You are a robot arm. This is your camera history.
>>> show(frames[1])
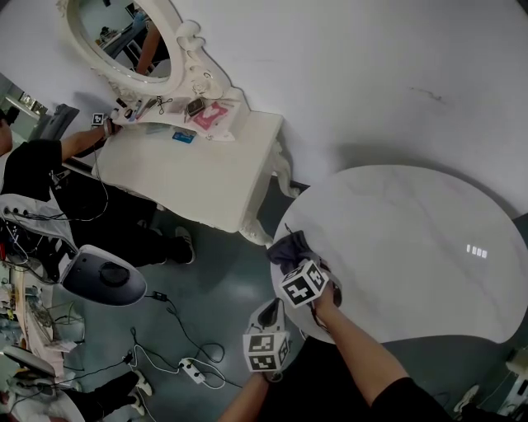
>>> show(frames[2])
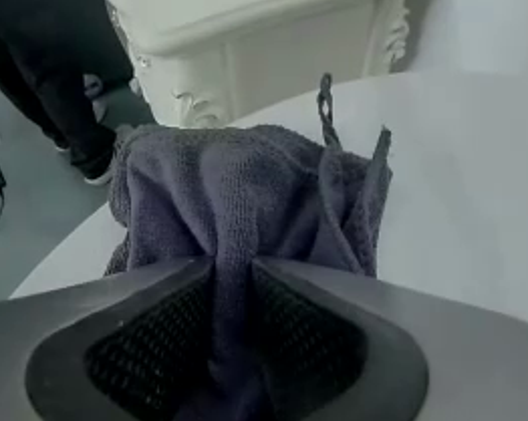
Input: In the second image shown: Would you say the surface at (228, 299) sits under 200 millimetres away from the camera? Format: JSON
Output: {"answer": true}
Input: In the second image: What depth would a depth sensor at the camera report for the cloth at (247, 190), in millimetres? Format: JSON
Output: {"answer_mm": 115}
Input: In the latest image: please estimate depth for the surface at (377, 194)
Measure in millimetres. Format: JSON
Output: {"answer_mm": 130}
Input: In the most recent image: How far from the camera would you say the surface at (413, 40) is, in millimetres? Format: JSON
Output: {"answer_mm": 443}
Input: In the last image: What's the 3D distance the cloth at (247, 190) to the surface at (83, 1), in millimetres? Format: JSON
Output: {"answer_mm": 1148}
